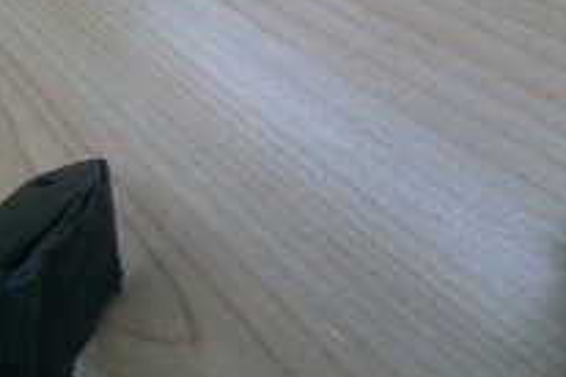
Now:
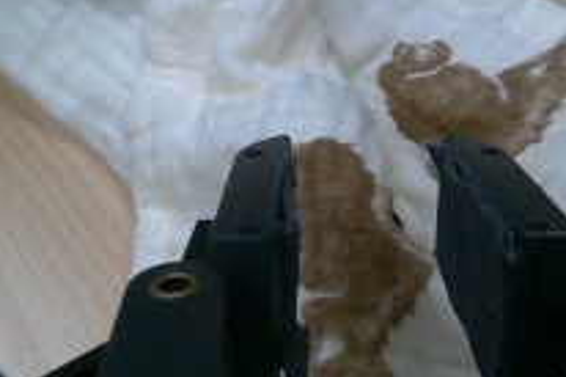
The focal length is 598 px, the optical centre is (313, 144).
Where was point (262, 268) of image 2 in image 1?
on the gripper
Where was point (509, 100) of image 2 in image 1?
out of view
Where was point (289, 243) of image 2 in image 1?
on the gripper
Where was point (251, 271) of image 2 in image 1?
on the gripper
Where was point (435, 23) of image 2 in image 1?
out of view
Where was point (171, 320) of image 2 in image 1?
on the gripper
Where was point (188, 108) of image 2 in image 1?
out of view
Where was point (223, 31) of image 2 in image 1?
out of view
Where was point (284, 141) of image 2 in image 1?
on the gripper
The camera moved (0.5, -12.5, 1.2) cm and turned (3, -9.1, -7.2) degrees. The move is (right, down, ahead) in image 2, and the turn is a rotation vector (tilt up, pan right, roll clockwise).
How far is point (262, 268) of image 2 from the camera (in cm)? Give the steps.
Same point in image 1: it moves with the camera, so can't triangulate
Depth by eye ≈ 7.2 cm
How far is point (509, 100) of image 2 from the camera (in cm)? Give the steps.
Same point in image 1: out of view, so can't triangulate
Depth by eye ≈ 18.1 cm
